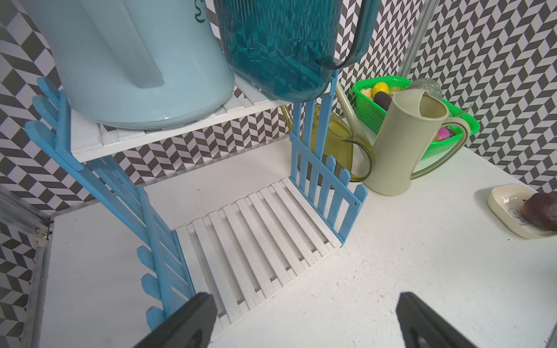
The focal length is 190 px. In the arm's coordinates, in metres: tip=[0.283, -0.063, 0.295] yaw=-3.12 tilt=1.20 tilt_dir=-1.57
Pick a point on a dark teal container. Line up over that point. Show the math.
Dark teal container: pixel (271, 45)
Going straight down, the gripper lands at: (283, 345)
Offset right in the image ≈ -0.018 m
Offset up in the image ≈ 0.183 m
Image right, in the arm's axes = (cos(yaw), sin(yaw)) = (cos(-3.12), sin(-3.12)) = (-1.000, -0.022)
Image up, in the arm's axes = (-sin(yaw), cos(yaw)) = (0.022, -1.000)
Move = offset right × image right + offset up × image up = -0.018 × (-1.000, -0.022) + 0.183 × (0.022, -1.000) = (0.022, -0.183) m
New position = tip + move = (0.283, -0.063) + (0.022, -0.183) = (0.305, -0.246) m
Length of the move = √(0.022² + (-0.183)²) = 0.184 m
Lined up to begin with (within 0.02 m)? 0.184 ≥ 0.02, so no
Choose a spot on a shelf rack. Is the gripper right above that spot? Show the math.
Shelf rack: pixel (256, 235)
Going straight down, the gripper lands at: (283, 345)
Offset right in the image ≈ -0.059 m
Offset up in the image ≈ 0.172 m
Image right, in the arm's axes = (cos(yaw), sin(yaw)) = (cos(-3.12), sin(-3.12)) = (-1.000, -0.022)
Image up, in the arm's axes = (-sin(yaw), cos(yaw)) = (0.022, -1.000)
Move = offset right × image right + offset up × image up = -0.059 × (-1.000, -0.022) + 0.172 × (0.022, -1.000) = (0.063, -0.171) m
New position = tip + move = (0.283, -0.063) + (0.063, -0.171) = (0.346, -0.234) m
Length of the move = √(0.063² + (-0.171)²) = 0.182 m
Lined up (within 0.02 m)? 0.182 ≥ 0.02, so no
